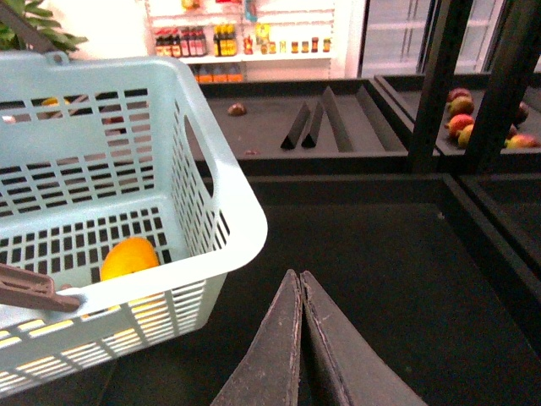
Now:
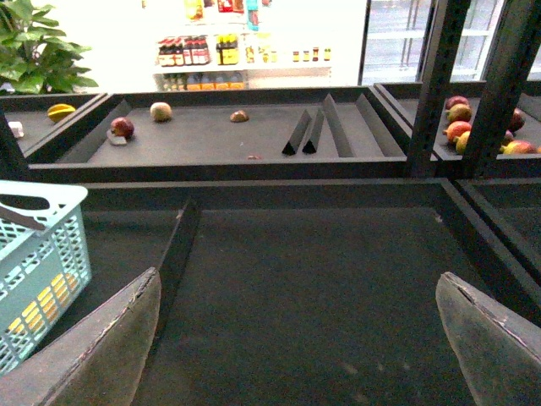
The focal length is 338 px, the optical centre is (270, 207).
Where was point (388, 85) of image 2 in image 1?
[389, 77]
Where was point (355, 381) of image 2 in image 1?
hidden
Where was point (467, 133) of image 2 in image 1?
[470, 127]
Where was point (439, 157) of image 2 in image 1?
[442, 152]
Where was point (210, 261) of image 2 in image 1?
hidden
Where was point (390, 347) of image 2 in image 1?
[392, 349]
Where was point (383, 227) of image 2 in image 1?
[384, 224]
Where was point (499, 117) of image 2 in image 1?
[504, 112]
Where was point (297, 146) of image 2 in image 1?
[296, 141]
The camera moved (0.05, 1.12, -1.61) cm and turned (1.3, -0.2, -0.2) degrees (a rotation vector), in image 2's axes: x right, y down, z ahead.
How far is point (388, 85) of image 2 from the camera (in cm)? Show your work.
Same point in image 1: (389, 77)
Lens distortion: small
With the camera's turn undone = (389, 77) rotated by (-1.3, 0.2, 0.2) degrees = (390, 86)
Shift in x = 390 - 388 = 2 px, too small to triangulate
Estimated depth: about 146.4 cm
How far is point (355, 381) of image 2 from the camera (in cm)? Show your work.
Same point in image 1: hidden, so can't triangulate
Estimated depth: about 47.0 cm
